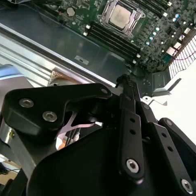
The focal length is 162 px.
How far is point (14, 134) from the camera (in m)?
0.073
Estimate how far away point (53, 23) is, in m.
0.444
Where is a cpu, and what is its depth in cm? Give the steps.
Pixel: (120, 16)
Edge pixels: (114, 25), (125, 8)
Size in the image = sqrt((125 - 114)^2 + (25 - 8)^2) = 20 px
Physical size ≈ 4.8 cm
Depth = focal length * physical size / size in the image = 162 * 4.8 / 20 = 38.9 cm
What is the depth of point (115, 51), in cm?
45.6
